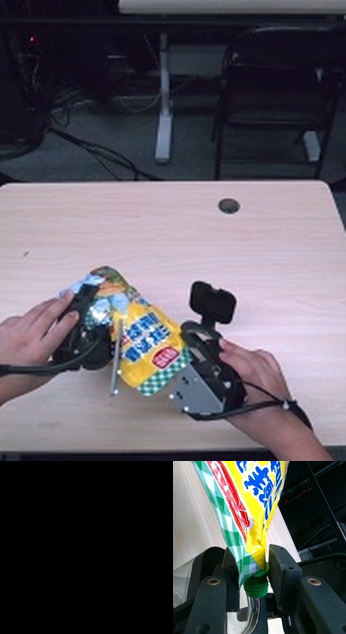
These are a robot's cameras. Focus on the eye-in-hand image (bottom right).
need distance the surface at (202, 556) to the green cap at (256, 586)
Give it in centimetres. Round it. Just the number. 4
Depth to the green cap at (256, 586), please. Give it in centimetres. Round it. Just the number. 10
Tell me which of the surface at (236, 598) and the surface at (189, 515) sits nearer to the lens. surface at (236, 598)
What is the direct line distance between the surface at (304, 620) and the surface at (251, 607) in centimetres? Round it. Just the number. 8
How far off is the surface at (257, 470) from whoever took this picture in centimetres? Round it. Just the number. 7
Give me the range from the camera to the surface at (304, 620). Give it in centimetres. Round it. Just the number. 7
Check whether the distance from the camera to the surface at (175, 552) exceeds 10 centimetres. Yes
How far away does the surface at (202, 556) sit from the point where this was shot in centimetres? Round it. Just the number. 9
